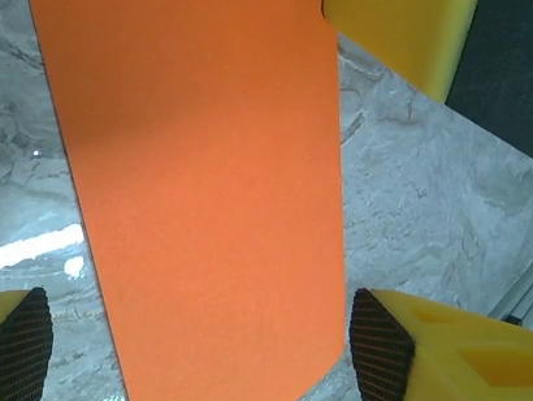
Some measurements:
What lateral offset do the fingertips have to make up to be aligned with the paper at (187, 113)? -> 3mm left
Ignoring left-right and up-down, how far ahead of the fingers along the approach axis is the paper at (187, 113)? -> 53mm
